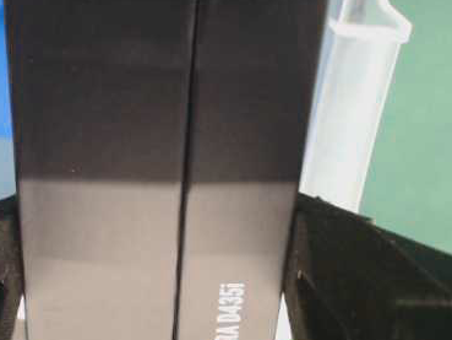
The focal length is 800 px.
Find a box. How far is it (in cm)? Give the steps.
Pixel: (161, 113)
Edges: (15, 157), (303, 157)
Apparent size = 303 - 15 = 288 px
True size: about 4.5 cm
Distance from the camera = focal length * true size / apparent size = 800 * 4.5 / 288 = 12.5 cm
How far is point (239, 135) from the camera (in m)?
0.12
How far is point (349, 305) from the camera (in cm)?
10.8
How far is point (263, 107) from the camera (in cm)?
11.9
